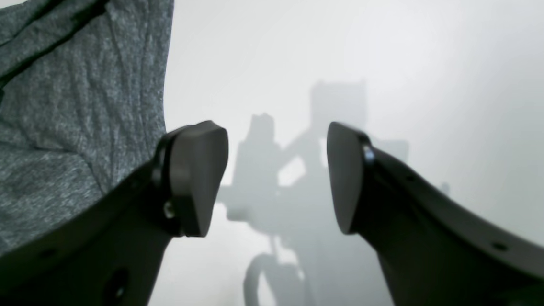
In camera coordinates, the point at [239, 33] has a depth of 219 mm.
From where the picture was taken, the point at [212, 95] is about 217 mm away.
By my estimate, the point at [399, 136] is 209 mm from the camera.
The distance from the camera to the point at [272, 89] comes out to 217 mm.
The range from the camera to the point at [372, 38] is 215 mm.
